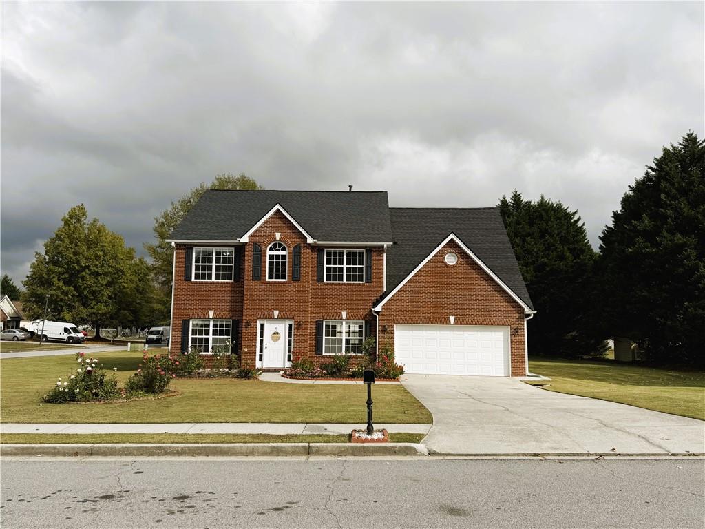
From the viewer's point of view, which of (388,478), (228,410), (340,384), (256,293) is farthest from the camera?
(256,293)

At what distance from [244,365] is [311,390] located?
545cm

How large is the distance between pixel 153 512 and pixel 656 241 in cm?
3186

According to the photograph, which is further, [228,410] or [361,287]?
[361,287]

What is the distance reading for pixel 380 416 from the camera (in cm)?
1110

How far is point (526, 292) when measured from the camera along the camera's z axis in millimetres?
23656

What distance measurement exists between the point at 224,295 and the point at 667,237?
24.6m

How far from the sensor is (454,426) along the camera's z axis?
34.2 ft

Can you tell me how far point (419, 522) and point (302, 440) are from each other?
3.68 metres

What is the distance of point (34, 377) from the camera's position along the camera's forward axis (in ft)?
61.6

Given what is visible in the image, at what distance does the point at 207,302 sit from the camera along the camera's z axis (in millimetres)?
23453

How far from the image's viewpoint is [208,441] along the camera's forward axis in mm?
8617

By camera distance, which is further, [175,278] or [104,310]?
[104,310]

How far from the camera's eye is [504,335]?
22.6 meters

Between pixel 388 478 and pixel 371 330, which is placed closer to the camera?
pixel 388 478

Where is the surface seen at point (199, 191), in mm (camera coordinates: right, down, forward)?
(-14849, -7108, 48781)

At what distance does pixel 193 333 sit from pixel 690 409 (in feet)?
63.0

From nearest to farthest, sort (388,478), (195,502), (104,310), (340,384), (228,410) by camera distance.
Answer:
(195,502)
(388,478)
(228,410)
(340,384)
(104,310)

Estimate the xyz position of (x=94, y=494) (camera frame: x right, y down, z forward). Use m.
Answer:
(-3.22, 2.87, 6.28)

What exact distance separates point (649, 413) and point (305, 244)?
15.3 m

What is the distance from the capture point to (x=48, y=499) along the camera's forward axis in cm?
610

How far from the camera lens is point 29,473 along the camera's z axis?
7234 millimetres

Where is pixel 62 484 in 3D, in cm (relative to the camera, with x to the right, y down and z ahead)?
(-386, 292, 669)
